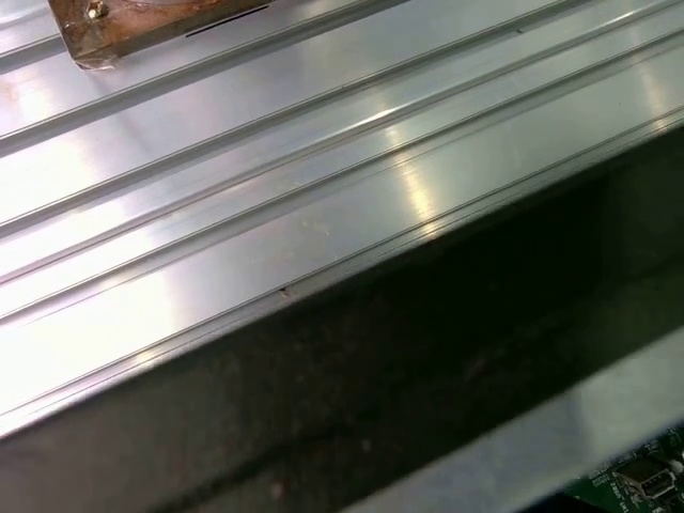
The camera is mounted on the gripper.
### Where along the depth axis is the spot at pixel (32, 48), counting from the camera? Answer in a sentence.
Measured from the camera, the spot at pixel (32, 48) is 0.203 meters away.

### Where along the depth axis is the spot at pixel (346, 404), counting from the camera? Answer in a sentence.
Measured from the camera, the spot at pixel (346, 404) is 0.167 meters away.

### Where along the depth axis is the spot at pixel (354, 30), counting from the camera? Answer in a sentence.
Measured from the camera, the spot at pixel (354, 30) is 0.215 meters away.

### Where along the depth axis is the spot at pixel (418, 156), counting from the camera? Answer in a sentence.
Measured from the camera, the spot at pixel (418, 156) is 0.212 meters away.

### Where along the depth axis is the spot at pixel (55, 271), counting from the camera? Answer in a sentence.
Measured from the camera, the spot at pixel (55, 271) is 0.193 meters away.

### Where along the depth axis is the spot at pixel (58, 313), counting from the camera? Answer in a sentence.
Measured from the camera, the spot at pixel (58, 313) is 0.192 meters away.

